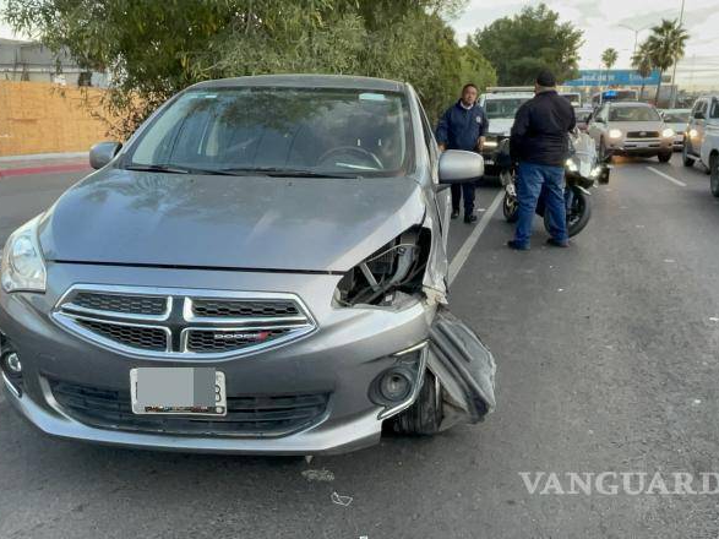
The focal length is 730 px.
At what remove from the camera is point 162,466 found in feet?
10.7

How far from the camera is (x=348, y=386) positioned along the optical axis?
2.76 m

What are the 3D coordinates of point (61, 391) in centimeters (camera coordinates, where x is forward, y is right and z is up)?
(288, -117, -48)

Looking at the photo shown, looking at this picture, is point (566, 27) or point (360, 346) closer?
point (360, 346)

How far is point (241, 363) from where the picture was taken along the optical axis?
266 centimetres

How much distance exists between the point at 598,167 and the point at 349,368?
7.50 m

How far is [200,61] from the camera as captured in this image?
298 inches

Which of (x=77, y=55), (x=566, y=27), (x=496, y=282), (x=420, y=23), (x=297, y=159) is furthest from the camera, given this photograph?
(x=566, y=27)

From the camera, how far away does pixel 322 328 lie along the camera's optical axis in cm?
270

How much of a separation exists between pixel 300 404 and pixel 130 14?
222 inches

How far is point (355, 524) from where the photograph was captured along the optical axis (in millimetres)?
2807

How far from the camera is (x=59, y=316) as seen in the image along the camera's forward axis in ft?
9.13

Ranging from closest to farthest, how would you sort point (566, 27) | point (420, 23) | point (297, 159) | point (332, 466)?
1. point (332, 466)
2. point (297, 159)
3. point (420, 23)
4. point (566, 27)

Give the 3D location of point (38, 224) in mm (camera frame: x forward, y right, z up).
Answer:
(3293, -1440, 201)

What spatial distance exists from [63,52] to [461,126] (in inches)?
202

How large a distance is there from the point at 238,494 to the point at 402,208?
1.40 m

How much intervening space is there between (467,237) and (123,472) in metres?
6.51

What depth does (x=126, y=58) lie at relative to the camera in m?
8.06

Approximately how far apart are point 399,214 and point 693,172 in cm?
1678

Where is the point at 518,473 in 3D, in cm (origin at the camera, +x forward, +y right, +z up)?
(321, 70, -89)

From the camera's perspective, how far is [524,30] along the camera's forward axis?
74679 millimetres

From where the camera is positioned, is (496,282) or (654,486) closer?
(654,486)

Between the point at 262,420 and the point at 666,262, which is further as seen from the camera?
the point at 666,262
